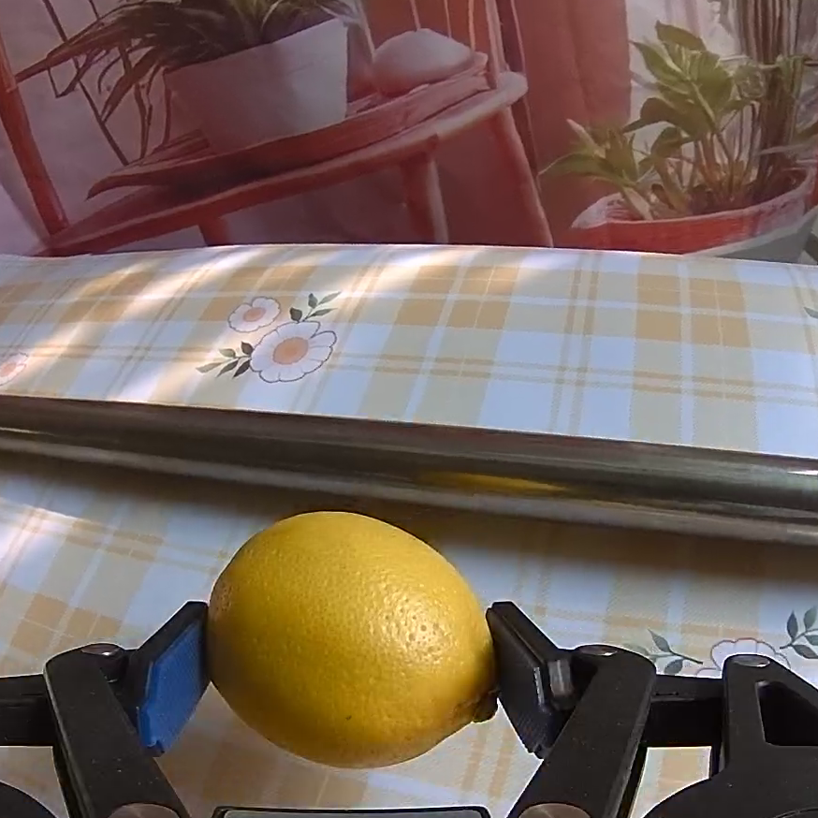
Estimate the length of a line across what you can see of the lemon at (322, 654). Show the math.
Actual size ≈ 4.7 cm
Edges: (236, 713), (452, 567)
Apparent size = sqrt((452 - 236)^2 + (713 - 567)^2) = 261 px
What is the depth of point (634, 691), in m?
0.081
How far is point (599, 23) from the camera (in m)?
0.505
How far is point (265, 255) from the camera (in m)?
0.384
